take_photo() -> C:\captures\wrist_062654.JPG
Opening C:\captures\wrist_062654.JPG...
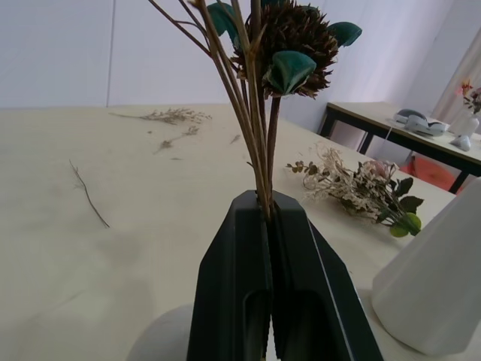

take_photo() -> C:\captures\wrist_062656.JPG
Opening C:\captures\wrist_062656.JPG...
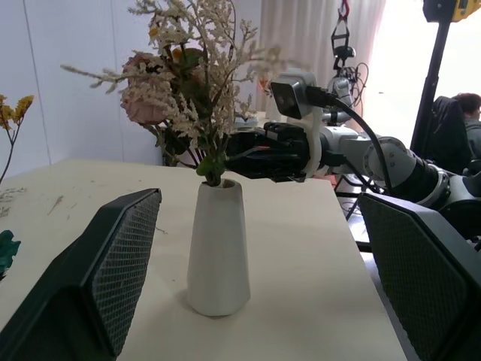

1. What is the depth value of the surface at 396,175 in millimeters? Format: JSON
{"result_mm": 343}
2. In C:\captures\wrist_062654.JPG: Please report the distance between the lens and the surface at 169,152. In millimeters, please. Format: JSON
{"result_mm": 468}
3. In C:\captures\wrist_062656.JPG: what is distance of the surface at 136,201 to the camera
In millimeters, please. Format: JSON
{"result_mm": 84}
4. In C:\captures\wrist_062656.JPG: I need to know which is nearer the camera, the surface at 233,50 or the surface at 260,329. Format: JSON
{"result": "surface at 233,50"}
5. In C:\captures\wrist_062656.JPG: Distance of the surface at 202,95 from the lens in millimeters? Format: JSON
{"result_mm": 248}
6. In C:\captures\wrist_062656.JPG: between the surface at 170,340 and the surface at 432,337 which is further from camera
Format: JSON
{"result": "surface at 170,340"}
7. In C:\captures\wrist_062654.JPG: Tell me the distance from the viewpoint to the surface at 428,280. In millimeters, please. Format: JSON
{"result_mm": 224}
